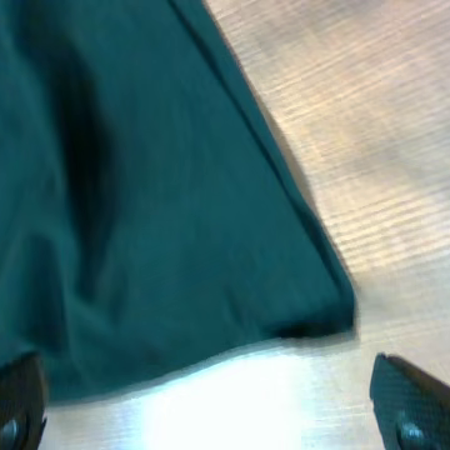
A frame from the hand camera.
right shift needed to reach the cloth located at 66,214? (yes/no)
No
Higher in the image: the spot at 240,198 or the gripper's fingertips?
In the image, the spot at 240,198 appears higher than the gripper's fingertips.
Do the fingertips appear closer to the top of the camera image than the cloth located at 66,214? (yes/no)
No.
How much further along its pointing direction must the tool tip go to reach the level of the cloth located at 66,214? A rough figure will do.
Estimated 13 centimeters.
